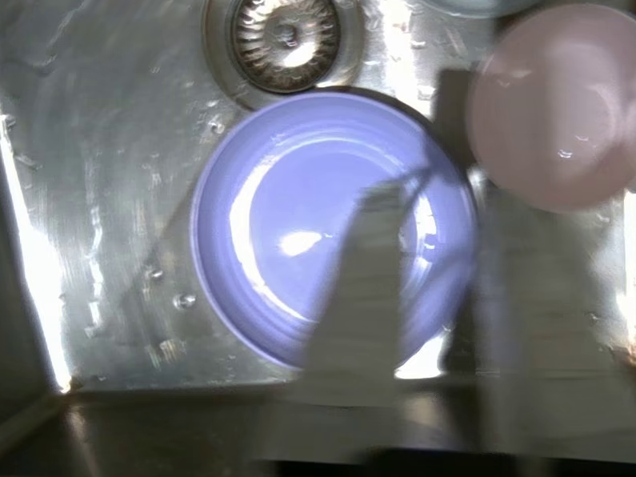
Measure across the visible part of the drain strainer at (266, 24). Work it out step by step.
Physical span ≈ 11.2 cm
Edge pixels: (204, 41), (357, 1)
Span in pixels = √((357 - 204)² + (41 - 1)²) = 158 px
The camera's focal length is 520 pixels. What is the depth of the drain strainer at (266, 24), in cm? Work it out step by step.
Depth = focal length · physical span / span in pixels = 520 · 11.2 / 158 = 36.9 cm
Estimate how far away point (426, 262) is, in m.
0.370
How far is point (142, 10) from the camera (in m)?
0.362
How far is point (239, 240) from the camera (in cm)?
38.2
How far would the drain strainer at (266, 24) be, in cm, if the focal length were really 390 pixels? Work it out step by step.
Depth = focal length · physical span / span in pixels = 390 · 11.2 / 158 = 27.6 cm
